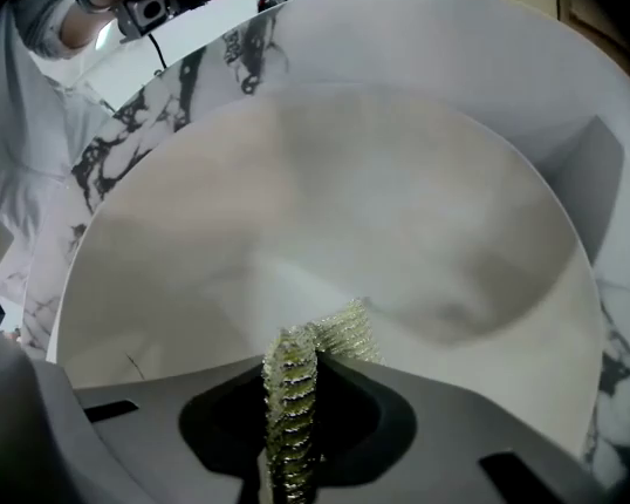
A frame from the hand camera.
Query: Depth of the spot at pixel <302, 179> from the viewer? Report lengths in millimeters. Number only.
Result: 148
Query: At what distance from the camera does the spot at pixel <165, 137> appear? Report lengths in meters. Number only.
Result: 0.108
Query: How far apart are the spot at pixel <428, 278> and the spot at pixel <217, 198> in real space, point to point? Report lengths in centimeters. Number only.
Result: 18.9
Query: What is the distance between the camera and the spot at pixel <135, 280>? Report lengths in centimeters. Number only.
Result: 11.3
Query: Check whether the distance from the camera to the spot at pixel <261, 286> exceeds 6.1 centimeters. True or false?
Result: True
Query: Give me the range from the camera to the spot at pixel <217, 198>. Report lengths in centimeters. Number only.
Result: 13.8
